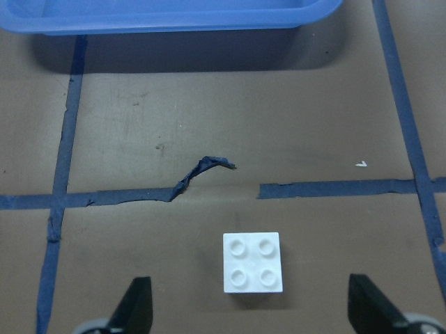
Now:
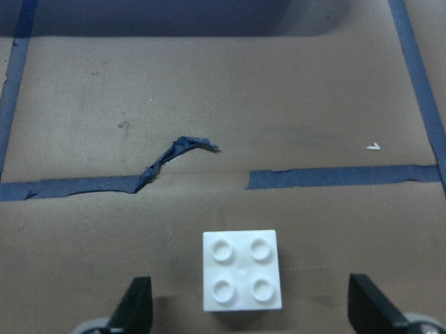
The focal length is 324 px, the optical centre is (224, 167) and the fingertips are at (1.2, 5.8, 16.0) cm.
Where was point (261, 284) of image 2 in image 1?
[267, 274]
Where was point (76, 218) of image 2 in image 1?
[125, 221]
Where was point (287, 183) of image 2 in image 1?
[290, 194]
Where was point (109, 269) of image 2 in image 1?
[151, 261]
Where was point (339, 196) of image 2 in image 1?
[332, 205]
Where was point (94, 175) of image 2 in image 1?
[138, 187]
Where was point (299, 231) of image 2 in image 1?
[298, 232]
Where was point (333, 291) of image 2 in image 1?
[325, 280]
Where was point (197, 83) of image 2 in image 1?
[218, 111]
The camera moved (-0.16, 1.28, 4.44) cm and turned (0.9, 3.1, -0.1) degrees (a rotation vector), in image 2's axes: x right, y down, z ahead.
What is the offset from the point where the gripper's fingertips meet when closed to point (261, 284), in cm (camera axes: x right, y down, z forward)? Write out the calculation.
Match in image 1: (267, 274)
Lens distortion: small
With the camera's turn undone = (267, 274) rotated by (-0.9, -3.1, 0.1) degrees = (249, 279)
Disparity in x = 249 - 261 = -12 px
Pixels from centre = 249 - 224 = 25 px
Depth = (focal length * move right - pixels from centre * move ahead) / disparity = (324 * (-0.16) - 25 * 4.44) / (-12) = (-51.84 - 111) / (-12) = -162.84 / (-12) = 13.6 cm
Right of the camera = (x - centre x) * depth / focal length = (261 - 224) * 13.6 / 324 = 1.6 cm
Down from the camera = (y - centre y) * depth / focal length = (284 - 167) * 13.6 / 324 = 4.9 cm
Offset = (right, down, depth) - fingertips = (1.6, 4.9, 13.6) - (1.2, 5.8, 16.0) = (0.4, -0.9, -2.4) cm
Would closing now pinch that exact spot? maybe
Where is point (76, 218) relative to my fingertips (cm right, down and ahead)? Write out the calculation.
Match in image 1: (125, 221)
Lens distortion: small
With the camera's turn undone = (125, 221) rotated by (-0.9, -3.1, 0.1) degrees = (105, 227)
Disparity in x = 105 - 76 = 29 px
Pixels from centre = 105 - 224 = -119 px
Depth = (focal length * move right - pixels from centre * move ahead) / disparity = (324 * (-0.16) - (-119) * 4.44) / 29 = (-51.84 - (-528.36)) / 29 = 476.52 / 29 = 16.4 cm
Right of the camera = (x - centre x) * depth / focal length = (76 - 224) * 16.4 / 324 = -7.5 cm
Down from the camera = (y - centre y) * depth / focal length = (218 - 167) * 16.4 / 324 = 2.6 cm
Offset = (right, down, depth) - fingertips = (-7.5, 2.6, 16.4) - (1.2, 5.8, 16.0) = (-8.7, -3.2, 0.4) cm
Would closing now pinch that exact spot? no
